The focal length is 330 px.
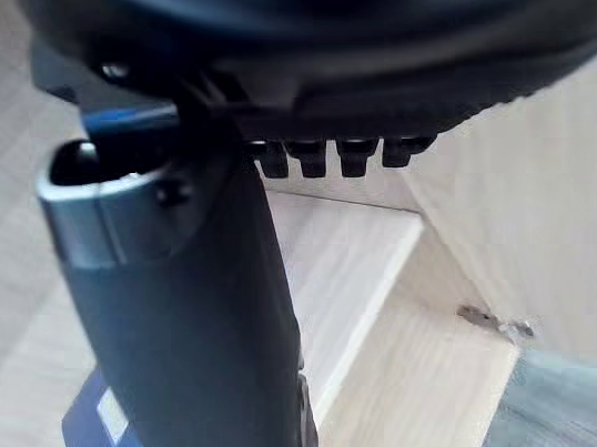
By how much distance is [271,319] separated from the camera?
0.069 meters

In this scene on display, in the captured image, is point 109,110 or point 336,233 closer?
point 109,110

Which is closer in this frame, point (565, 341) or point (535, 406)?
point (565, 341)

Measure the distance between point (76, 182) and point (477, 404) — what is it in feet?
2.148

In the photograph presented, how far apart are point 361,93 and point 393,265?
25.4 cm

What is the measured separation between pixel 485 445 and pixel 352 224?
1.628 feet

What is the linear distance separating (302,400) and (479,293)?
369 millimetres

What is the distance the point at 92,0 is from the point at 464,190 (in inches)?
9.20

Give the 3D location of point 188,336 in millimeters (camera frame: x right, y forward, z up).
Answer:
(-18, 57, -19)

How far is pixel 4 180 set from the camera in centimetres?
40.3

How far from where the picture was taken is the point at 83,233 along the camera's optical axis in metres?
0.048

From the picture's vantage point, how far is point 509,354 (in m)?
0.546

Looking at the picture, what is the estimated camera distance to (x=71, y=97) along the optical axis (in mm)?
53

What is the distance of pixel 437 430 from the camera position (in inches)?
21.32

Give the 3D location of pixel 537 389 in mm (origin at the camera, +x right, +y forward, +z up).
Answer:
(403, 533, -281)

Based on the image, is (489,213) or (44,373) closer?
(489,213)

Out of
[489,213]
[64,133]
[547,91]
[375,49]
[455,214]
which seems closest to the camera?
[375,49]

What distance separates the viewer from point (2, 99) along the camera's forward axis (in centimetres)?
39.0

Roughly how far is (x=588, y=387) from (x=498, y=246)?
442 millimetres

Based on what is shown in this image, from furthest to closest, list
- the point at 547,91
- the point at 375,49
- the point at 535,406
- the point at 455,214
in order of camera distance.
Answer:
the point at 535,406 → the point at 455,214 → the point at 547,91 → the point at 375,49

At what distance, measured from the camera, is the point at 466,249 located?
302mm

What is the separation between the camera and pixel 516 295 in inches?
13.12

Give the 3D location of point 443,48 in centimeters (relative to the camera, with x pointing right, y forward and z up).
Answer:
(2.0, 4.5, 2.4)
